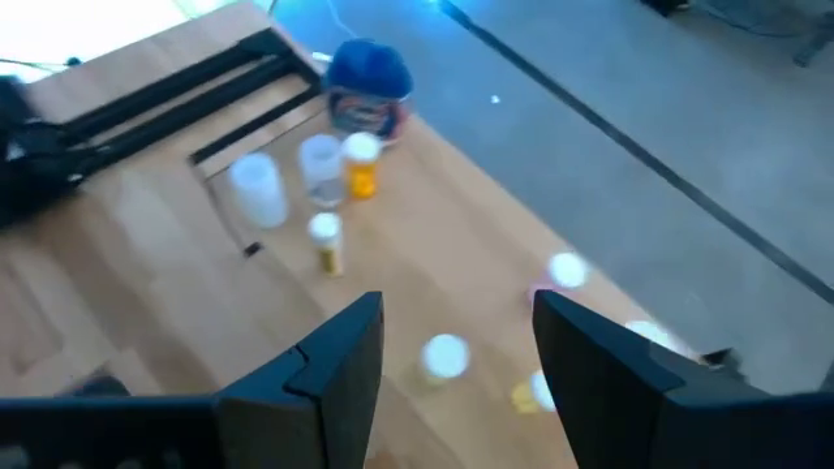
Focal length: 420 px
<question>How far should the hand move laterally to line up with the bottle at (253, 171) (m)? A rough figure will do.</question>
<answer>Relative to the jaws, the side-to-side position of the bottle at (253, 171) is 0.14 m left.</answer>
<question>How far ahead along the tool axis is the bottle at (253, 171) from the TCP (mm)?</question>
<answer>Measured along the approach axis, the fingertips are short of the bottle at (253, 171) by 205 mm.</answer>
